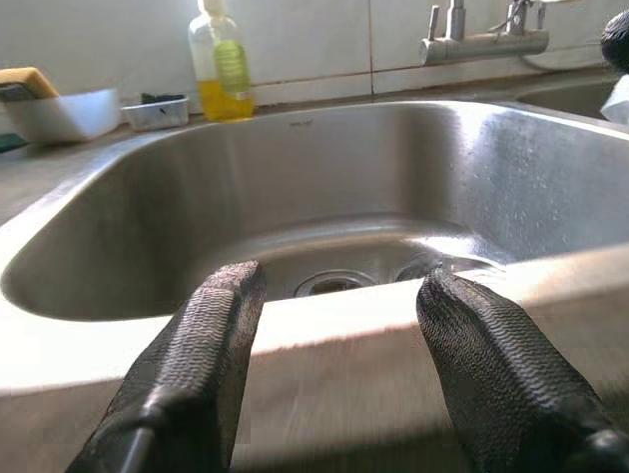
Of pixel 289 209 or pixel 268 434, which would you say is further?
pixel 289 209

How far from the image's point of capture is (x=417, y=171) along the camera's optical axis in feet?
1.87

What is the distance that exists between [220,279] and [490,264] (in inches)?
17.95

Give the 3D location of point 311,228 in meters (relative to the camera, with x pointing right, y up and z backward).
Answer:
(-0.006, 0.012, -0.621)

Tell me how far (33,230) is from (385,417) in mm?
249

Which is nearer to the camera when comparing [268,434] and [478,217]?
[268,434]

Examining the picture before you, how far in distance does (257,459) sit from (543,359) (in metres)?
0.07

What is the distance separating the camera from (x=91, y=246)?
1.021 ft

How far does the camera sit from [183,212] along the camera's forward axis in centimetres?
51.0

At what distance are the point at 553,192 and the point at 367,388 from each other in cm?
37.2

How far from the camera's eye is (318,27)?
0.57 meters

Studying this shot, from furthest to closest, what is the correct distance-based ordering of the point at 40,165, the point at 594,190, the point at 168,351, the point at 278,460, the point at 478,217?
the point at 478,217 > the point at 40,165 > the point at 594,190 > the point at 278,460 > the point at 168,351

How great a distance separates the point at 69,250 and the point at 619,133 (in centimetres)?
43.0

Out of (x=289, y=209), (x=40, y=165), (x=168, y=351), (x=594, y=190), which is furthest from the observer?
(x=289, y=209)

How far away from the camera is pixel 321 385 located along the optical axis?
0.11 meters

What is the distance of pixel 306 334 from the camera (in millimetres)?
128

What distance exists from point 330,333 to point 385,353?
19mm

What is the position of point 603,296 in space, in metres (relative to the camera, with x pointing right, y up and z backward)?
(0.096, -0.020, -0.133)

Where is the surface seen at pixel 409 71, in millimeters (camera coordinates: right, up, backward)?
(144, 249, -614)

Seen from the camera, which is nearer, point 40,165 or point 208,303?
point 208,303

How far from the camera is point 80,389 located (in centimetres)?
11.9

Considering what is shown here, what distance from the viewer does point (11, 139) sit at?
536 mm

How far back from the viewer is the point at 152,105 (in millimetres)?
504
